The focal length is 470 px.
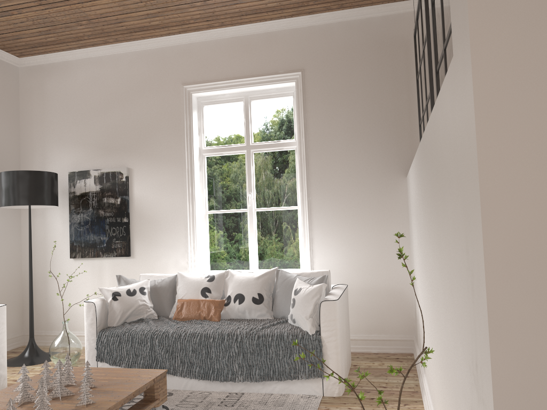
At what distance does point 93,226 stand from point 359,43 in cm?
319

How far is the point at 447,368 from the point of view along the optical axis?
168 centimetres

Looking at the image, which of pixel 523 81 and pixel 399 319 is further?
pixel 399 319

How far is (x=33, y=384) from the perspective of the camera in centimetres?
269

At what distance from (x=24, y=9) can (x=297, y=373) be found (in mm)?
3724

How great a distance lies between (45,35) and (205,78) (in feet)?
5.23

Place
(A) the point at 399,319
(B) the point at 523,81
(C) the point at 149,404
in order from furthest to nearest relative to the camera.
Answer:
(A) the point at 399,319 → (C) the point at 149,404 → (B) the point at 523,81

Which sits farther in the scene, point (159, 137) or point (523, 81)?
point (159, 137)

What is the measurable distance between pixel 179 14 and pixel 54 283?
3025 mm

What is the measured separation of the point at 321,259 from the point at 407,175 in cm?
109

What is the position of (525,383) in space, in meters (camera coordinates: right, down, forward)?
(0.48, 0.34, 0.90)

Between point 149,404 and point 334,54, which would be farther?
point 334,54

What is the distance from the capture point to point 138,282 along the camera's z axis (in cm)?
396

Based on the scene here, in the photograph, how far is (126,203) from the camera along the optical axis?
4.80m

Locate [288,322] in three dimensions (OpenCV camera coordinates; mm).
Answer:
(108, 863, 3471)

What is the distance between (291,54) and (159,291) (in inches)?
98.0

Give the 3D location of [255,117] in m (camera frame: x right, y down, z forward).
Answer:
(-0.19, -0.88, 4.77)

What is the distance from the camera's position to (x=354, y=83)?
434 cm

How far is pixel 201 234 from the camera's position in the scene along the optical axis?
15.7ft

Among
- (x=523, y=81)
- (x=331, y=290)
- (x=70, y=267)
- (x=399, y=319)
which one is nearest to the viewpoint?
(x=523, y=81)

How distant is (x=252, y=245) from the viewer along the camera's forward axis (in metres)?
4.69

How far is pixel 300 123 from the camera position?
4466 mm

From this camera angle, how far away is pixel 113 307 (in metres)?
3.70
